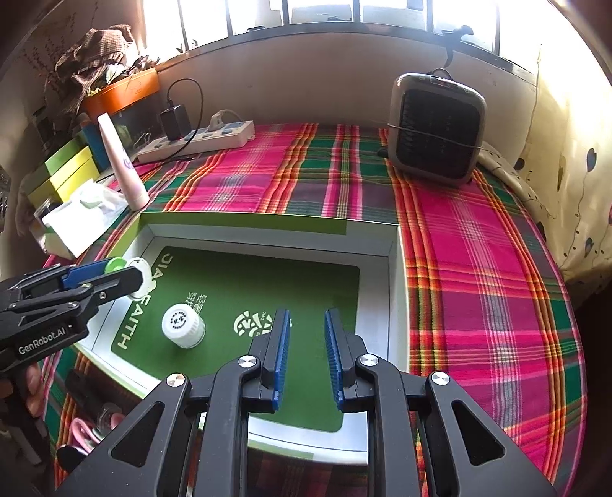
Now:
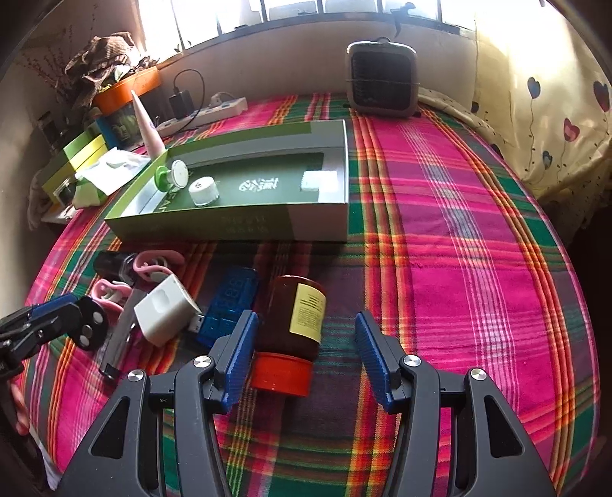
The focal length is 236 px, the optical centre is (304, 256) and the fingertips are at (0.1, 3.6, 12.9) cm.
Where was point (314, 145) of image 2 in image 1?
[346, 250]
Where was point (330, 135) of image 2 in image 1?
[371, 238]
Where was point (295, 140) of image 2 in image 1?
[319, 240]
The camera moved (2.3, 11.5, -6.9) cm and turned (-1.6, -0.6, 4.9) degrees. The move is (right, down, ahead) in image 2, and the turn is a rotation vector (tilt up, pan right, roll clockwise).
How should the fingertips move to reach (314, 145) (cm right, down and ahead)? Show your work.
In image 1: (346, 250)
Lens distortion: too large to triangulate
Estimated depth ~ 25.0 cm
Right of the camera ~ 1.2 cm
Down from the camera ~ -12.8 cm
Offset = (right, down, depth) - fingertips = (1.2, -12.8, 25.0) - (0.1, 3.6, 12.9) = (1.1, -16.4, 12.1) cm
Between the fingers? no
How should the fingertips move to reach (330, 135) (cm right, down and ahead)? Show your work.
In image 1: (371, 238)
Lens distortion: too large to triangulate
Estimated depth ~ 23.8 cm
Right of the camera ~ 2.9 cm
Down from the camera ~ -13.6 cm
Offset = (right, down, depth) - fingertips = (2.9, -13.6, 23.8) - (0.1, 3.6, 12.9) = (2.8, -17.2, 10.9) cm
Between the fingers? no
